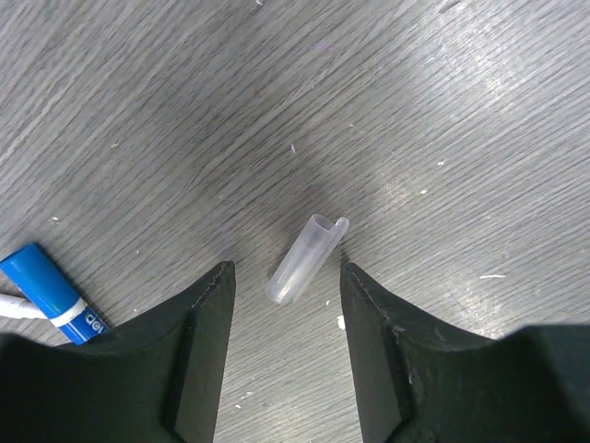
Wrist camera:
Checking alignment with the blue pen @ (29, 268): does the arm go left or right?
Pretty sure it's left.
depth of the blue pen
Measure in metres.
0.146 m or so.
